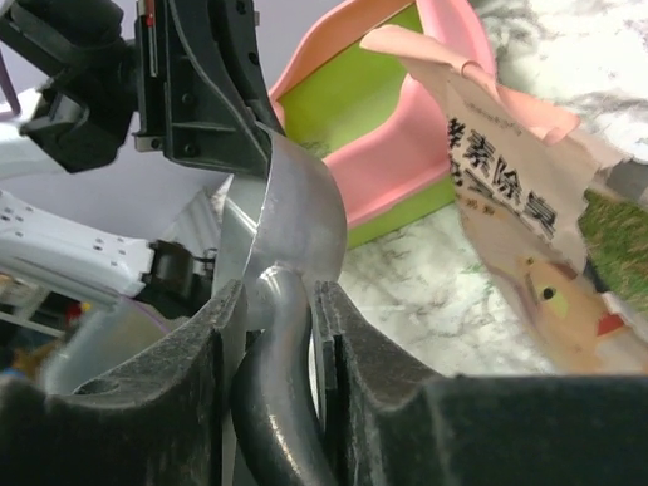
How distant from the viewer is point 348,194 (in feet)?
1.642

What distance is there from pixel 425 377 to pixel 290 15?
0.828 m

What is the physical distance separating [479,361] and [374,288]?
150 mm

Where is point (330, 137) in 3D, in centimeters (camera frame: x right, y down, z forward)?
(1.0, -15.8, 73.9)

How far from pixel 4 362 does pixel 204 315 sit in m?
3.111

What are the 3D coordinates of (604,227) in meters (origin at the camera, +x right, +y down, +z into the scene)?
(0.126, -0.007, 0.226)

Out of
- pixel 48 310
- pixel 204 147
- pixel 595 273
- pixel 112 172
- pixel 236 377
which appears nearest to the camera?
pixel 236 377

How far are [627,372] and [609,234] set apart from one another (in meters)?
0.101

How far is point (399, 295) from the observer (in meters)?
0.541

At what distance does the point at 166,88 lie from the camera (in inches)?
11.16

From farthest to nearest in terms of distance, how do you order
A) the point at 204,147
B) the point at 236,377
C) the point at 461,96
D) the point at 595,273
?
1. the point at 204,147
2. the point at 461,96
3. the point at 595,273
4. the point at 236,377

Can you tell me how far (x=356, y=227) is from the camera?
547mm

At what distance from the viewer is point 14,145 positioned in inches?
15.81

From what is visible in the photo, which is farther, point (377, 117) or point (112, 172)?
point (112, 172)

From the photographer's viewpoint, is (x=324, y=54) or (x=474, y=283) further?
(x=324, y=54)

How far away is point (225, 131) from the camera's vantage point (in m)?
0.277

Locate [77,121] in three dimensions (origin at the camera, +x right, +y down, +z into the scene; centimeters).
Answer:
(-19.1, -9.4, 37.0)

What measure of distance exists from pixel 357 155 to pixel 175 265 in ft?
1.011

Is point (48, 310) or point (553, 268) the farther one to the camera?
point (48, 310)

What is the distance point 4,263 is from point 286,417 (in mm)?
600

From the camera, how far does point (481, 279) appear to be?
1.595ft

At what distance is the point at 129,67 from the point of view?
1.091ft

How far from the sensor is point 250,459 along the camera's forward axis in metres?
0.099
